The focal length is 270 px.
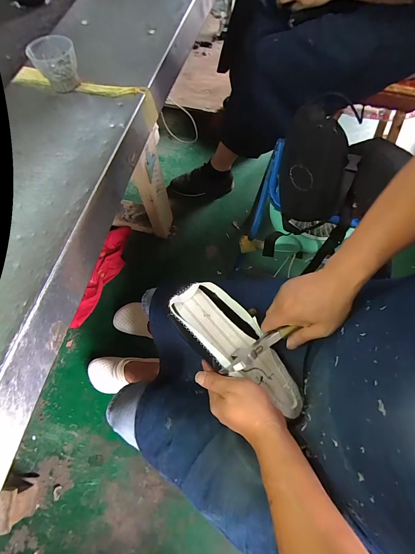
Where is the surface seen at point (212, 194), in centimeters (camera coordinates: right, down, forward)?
(2.1, -35.5, 117.9)

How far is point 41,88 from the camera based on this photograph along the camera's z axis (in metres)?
0.431

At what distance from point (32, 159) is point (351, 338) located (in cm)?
47.3

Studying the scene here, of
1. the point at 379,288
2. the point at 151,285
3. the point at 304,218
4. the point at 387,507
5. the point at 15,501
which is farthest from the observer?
the point at 151,285

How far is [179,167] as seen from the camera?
1.292m

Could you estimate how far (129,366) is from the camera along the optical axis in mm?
859

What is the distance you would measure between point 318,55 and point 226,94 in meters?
0.645

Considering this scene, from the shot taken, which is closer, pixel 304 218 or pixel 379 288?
pixel 379 288

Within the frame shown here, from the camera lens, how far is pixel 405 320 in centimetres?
26.4

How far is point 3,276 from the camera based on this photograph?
32.3cm

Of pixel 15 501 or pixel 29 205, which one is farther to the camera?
pixel 15 501

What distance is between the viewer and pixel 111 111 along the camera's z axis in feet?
1.340

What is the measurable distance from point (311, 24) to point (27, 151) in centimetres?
74.9

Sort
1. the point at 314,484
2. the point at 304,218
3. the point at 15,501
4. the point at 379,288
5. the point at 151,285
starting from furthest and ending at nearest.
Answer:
1. the point at 151,285
2. the point at 15,501
3. the point at 304,218
4. the point at 379,288
5. the point at 314,484

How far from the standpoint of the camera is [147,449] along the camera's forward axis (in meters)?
0.415

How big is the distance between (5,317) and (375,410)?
0.384 metres

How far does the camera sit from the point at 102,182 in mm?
358

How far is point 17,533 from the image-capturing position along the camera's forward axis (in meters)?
0.800

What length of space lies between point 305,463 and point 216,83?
1504 millimetres

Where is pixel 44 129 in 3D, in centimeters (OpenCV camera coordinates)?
(-23.6, -21.3, 39.6)

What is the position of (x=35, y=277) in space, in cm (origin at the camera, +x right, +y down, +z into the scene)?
(-19.9, 0.1, 31.7)

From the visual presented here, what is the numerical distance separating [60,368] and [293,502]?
927mm

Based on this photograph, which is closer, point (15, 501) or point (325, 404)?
point (325, 404)
